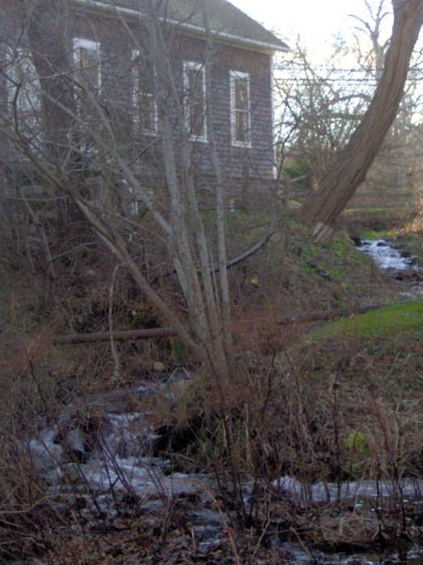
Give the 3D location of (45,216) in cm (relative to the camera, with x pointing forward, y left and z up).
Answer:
(1558, 275, 110)

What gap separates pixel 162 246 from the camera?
44.1 ft

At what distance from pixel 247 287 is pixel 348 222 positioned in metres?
12.0

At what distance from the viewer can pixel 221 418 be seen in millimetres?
7686

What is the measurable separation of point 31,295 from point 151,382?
4582mm

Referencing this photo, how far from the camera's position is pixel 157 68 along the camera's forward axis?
430 inches

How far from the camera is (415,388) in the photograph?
11.3 m

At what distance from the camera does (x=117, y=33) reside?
14.8 m

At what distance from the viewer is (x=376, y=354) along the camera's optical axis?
12.2 metres

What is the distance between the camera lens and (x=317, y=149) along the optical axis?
23.2 metres

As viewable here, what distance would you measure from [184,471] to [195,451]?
15.6 inches

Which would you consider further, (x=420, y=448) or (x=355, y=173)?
(x=355, y=173)

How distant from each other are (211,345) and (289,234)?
9.50m

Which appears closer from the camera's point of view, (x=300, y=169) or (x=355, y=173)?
(x=355, y=173)

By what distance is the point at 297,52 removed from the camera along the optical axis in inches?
1045

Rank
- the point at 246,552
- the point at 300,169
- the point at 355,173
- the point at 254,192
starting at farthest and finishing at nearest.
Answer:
the point at 300,169 > the point at 355,173 > the point at 254,192 > the point at 246,552

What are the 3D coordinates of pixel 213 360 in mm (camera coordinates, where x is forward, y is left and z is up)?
(8869, -19, -734)

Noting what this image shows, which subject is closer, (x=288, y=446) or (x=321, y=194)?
(x=288, y=446)

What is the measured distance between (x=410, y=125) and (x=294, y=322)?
91.4 ft

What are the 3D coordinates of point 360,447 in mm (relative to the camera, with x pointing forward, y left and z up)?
(8919, -1419, -1564)

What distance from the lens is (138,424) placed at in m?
8.85

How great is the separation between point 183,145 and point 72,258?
505 cm

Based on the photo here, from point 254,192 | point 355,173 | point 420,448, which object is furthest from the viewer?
point 355,173
